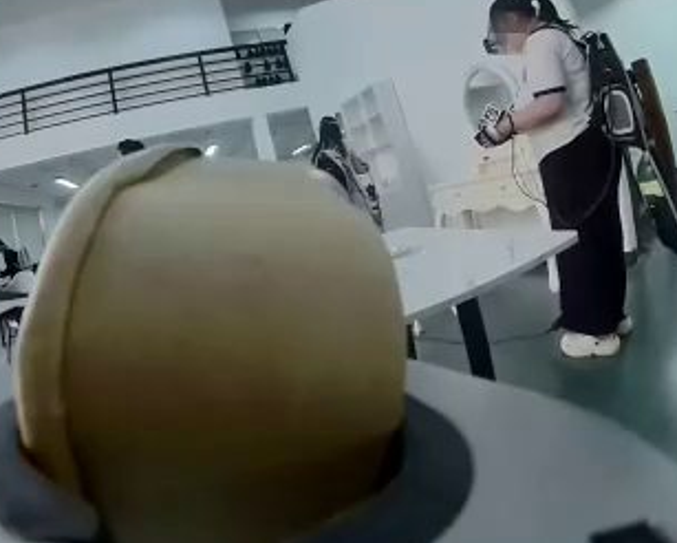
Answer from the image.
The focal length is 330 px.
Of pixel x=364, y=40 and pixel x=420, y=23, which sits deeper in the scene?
pixel x=364, y=40
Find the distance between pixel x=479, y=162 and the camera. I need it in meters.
2.64
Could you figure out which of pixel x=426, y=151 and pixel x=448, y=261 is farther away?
pixel x=426, y=151
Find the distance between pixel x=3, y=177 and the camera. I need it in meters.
3.13
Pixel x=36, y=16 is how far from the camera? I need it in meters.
2.66
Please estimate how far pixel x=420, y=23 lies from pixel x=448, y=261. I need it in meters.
2.75
